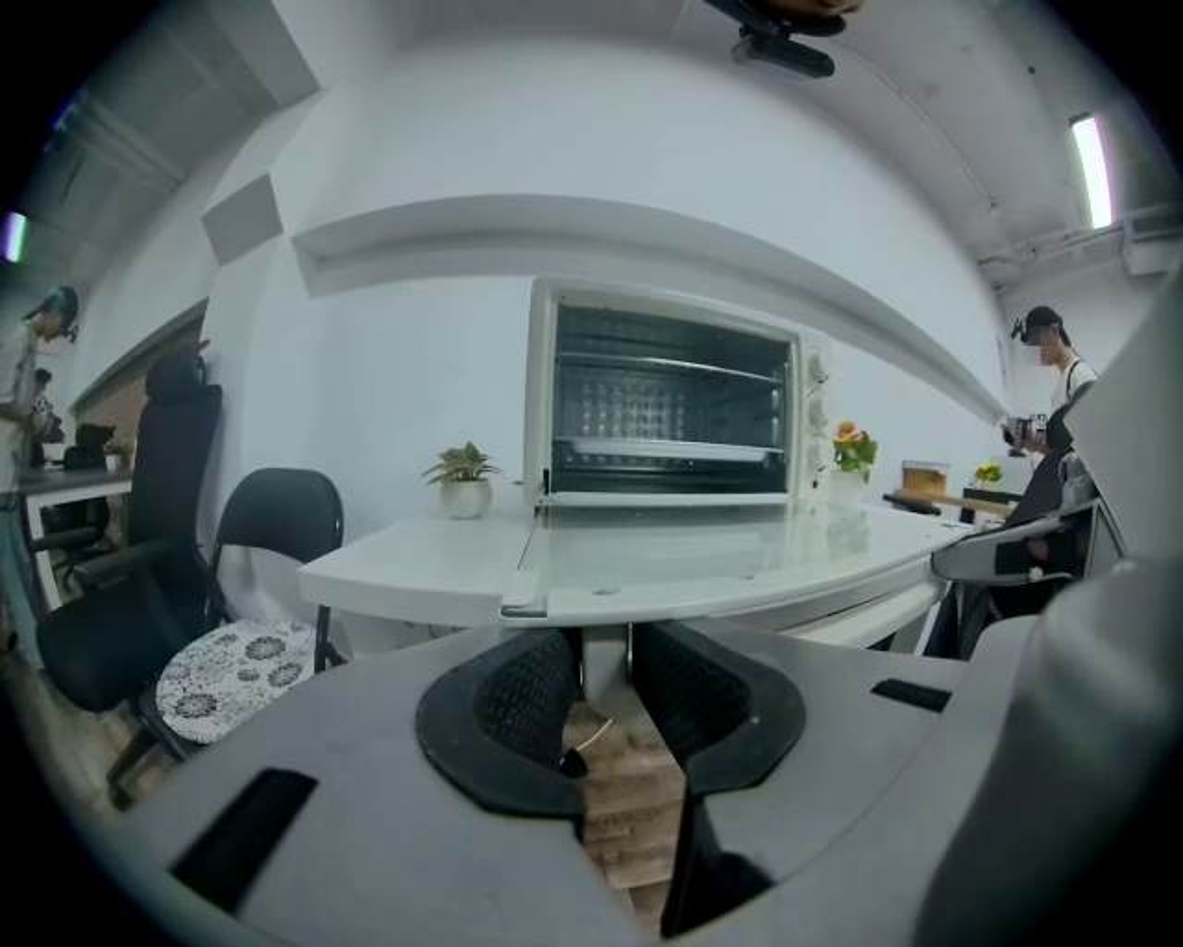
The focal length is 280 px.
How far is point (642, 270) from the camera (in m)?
0.73
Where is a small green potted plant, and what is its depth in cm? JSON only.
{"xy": [466, 494], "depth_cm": 28.6}
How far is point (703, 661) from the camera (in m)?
0.07
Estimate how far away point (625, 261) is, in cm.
72.2
